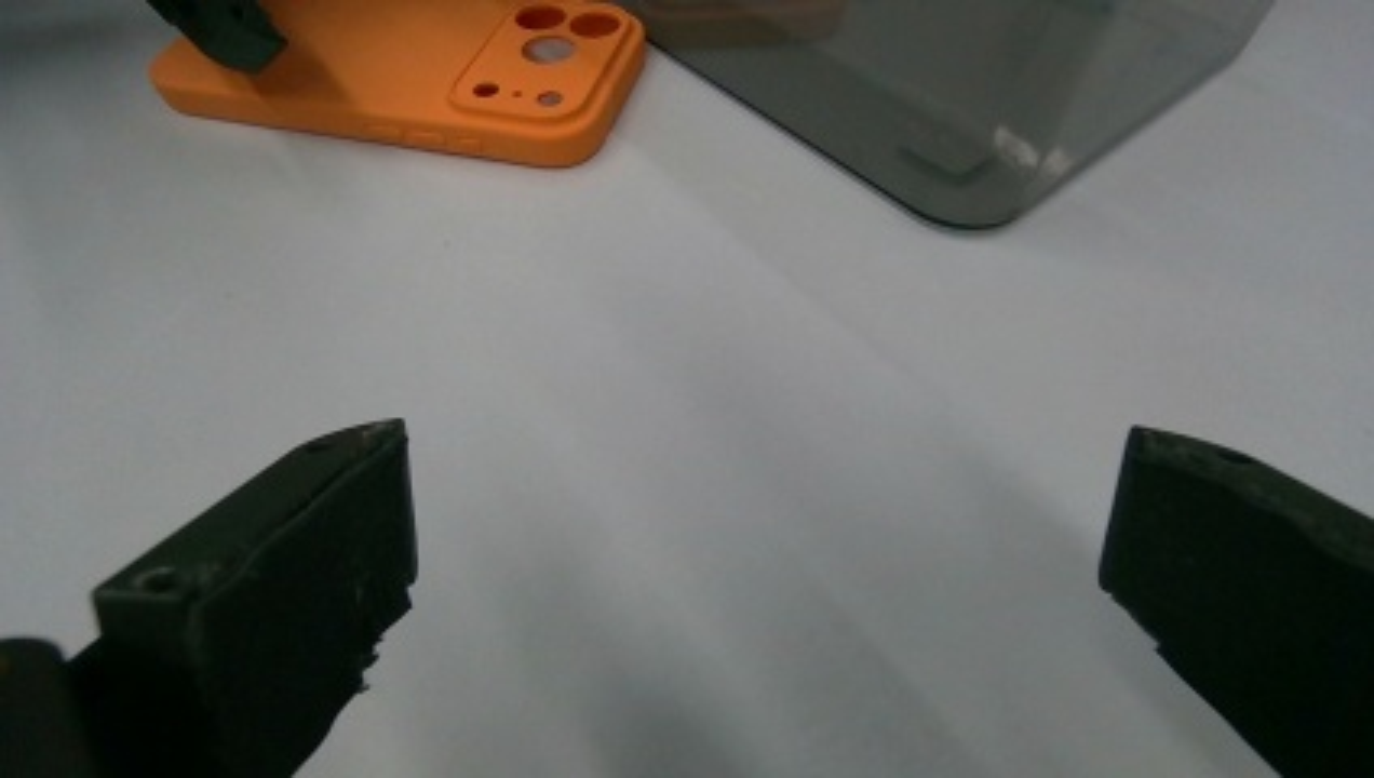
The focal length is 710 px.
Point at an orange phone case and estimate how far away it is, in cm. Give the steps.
Position in the image: (494, 79)
Endpoints: (153, 82), (633, 82)
Size in pixels = 633 - 153 = 480 px
Actual size ≈ 15.3 cm
Distance from the camera = focal length × actual size / size in pixels = 710 × 15.3 / 480 = 22.6 cm
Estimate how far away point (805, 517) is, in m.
0.146
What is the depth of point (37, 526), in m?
0.148
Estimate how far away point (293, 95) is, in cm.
21.5
